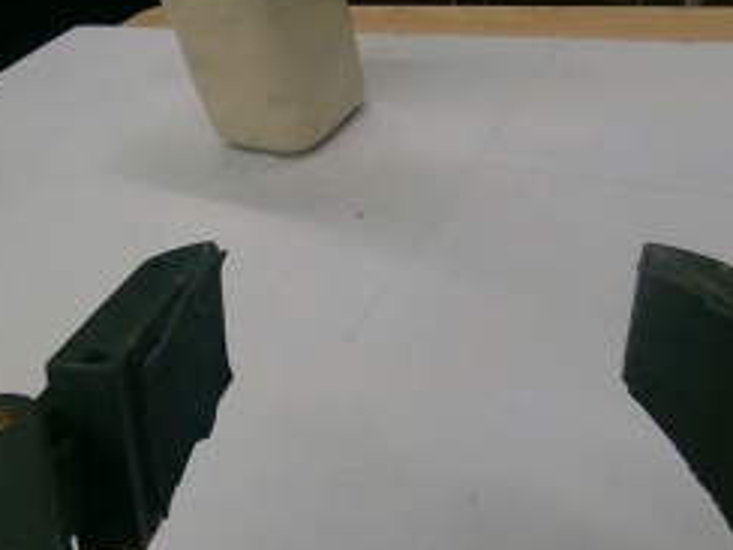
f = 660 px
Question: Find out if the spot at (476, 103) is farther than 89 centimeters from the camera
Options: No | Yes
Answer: No

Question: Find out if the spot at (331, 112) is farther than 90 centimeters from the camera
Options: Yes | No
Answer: No

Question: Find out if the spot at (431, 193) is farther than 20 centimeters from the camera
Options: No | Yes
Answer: Yes

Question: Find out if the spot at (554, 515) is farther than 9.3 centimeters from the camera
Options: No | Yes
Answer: Yes

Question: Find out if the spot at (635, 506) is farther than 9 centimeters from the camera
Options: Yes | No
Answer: Yes

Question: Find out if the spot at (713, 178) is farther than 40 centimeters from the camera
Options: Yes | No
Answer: No

